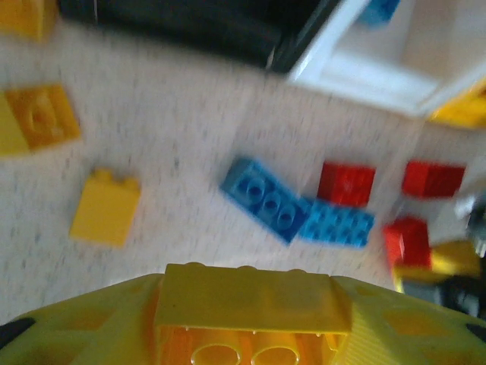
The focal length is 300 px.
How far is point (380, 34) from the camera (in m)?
0.224
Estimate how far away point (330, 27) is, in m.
0.147
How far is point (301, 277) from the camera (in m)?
0.089
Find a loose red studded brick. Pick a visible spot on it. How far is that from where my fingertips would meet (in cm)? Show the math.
Where the fingertips would meet: at (246, 290), depth ≈ 9.3 cm
Loose red studded brick: at (345, 183), depth ≈ 22.4 cm
Ahead = object depth - fingertip depth = 22.4 - 9.3 = 13.1 cm
Right of the fingertips ≈ 7.7 cm
Down from the fingertips ≈ -3.3 cm
Total distance = √(ahead² + right² + down²) = √(13.1² + 7.7² + (-3.3)²) = 15.5 cm
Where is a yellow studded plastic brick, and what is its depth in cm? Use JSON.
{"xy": [254, 300], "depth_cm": 7.8}
